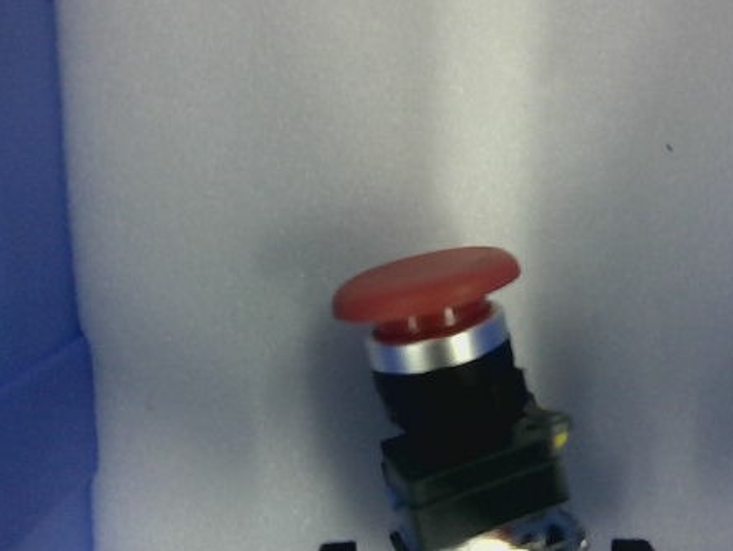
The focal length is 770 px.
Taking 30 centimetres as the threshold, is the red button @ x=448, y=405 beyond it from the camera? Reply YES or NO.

NO

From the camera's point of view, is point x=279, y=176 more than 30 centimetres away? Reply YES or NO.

NO

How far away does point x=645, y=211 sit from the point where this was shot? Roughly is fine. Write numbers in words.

seventeen centimetres

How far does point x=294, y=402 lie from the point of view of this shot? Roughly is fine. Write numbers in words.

eighteen centimetres

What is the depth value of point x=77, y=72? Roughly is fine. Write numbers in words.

seventeen centimetres

